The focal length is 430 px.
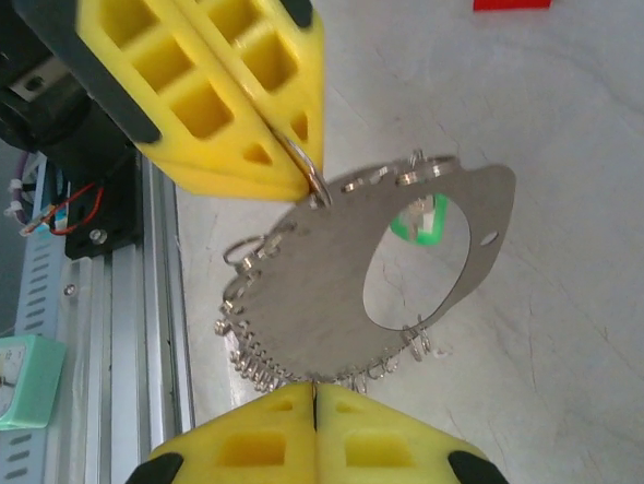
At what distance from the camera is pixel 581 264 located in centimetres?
27.1

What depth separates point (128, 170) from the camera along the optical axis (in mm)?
380

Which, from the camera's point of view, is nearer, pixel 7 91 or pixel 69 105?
pixel 7 91

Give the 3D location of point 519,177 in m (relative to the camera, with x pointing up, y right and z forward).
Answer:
(0.046, 0.140, 0.309)

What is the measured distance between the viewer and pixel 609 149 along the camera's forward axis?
303 millimetres

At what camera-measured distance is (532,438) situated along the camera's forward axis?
0.232 metres

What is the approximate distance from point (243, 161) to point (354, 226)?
4.2 cm

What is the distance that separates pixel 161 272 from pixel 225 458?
292mm

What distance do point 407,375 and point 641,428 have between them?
120 mm

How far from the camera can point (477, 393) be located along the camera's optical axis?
248 mm

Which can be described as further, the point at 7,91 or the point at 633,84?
the point at 633,84

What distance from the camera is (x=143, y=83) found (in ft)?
0.286

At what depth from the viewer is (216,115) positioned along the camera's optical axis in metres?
0.097

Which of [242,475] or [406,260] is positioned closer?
[242,475]

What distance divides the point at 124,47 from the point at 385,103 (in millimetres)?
309

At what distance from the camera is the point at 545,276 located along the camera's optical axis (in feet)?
0.891

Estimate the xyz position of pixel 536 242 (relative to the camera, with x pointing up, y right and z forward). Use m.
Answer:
(0.000, 0.140, 0.284)
